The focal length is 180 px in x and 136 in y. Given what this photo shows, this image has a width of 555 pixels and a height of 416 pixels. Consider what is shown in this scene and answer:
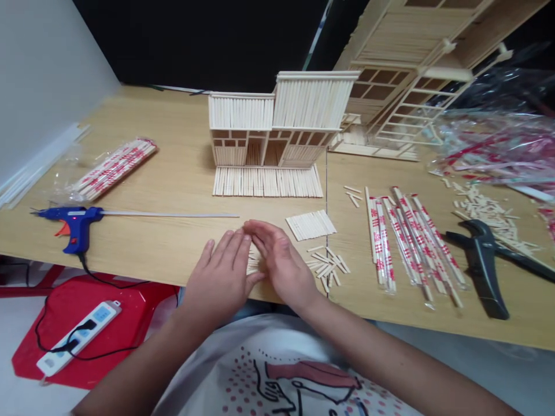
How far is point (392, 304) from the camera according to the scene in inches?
12.51

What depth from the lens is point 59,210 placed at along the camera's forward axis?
0.231 m

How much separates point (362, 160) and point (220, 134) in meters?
0.326

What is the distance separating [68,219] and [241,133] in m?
0.352

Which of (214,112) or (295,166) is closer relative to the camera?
(214,112)

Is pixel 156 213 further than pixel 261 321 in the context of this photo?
No

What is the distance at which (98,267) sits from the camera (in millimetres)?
227

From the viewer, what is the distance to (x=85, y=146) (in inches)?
12.44

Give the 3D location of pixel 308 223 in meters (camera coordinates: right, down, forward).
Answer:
(0.051, 0.037, 0.350)

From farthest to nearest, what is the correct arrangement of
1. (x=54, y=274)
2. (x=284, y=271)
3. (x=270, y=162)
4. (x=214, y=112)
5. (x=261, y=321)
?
(x=54, y=274) → (x=270, y=162) → (x=261, y=321) → (x=214, y=112) → (x=284, y=271)

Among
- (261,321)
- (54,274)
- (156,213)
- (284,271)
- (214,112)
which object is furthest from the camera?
(54,274)

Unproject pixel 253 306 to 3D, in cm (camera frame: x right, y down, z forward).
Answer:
(-5.0, 26.6, 36.9)

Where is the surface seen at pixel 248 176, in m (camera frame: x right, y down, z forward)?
(-0.061, -0.085, 0.373)

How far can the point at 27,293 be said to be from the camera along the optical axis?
540 mm

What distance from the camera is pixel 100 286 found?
41.7 cm

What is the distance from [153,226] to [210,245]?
11.4 centimetres

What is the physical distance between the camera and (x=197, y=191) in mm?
339

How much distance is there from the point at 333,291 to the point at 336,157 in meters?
0.353

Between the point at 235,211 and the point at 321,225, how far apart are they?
0.509 ft

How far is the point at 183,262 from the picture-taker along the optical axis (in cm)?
26.1

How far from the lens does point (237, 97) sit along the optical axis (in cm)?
27.0

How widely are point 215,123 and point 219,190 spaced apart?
0.483 feet

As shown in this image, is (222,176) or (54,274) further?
(54,274)
